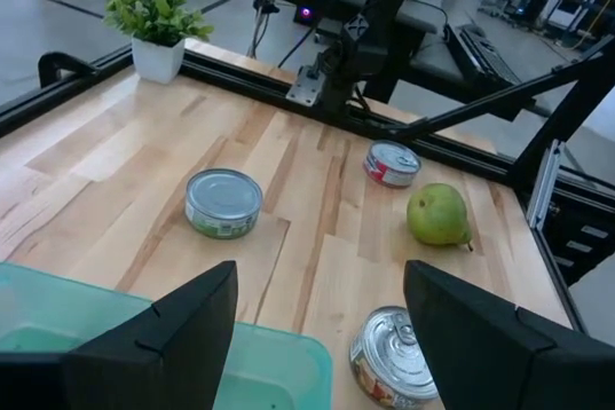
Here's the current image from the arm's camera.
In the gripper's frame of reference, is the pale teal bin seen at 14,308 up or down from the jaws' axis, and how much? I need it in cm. Shift 11cm down.
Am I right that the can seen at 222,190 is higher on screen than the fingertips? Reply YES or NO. YES.
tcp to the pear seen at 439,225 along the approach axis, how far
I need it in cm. 33cm along the approach axis.
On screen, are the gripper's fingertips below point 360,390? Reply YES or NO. NO.
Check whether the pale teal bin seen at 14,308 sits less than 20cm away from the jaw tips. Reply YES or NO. NO.
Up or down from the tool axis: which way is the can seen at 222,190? Move the gripper down.
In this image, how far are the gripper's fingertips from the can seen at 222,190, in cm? 32cm, roughly.
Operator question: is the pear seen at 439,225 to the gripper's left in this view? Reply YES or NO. NO.
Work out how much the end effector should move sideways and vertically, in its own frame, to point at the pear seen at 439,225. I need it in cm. You'd move 17cm right and 12cm down.
